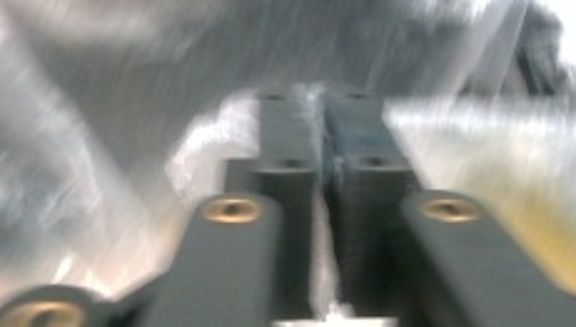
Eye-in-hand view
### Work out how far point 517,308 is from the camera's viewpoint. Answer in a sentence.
Its depth is about 57 mm.

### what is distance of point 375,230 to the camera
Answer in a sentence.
I'd estimate 83 mm.

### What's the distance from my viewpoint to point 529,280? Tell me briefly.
Depth: 61 mm.

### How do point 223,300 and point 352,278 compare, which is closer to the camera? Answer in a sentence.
Point 223,300 is the nearer one.

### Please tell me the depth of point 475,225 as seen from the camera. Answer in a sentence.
The depth is 71 mm.

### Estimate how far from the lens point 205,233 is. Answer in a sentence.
I'd say 71 mm.

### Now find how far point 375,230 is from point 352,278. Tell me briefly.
Roughly 9 mm.

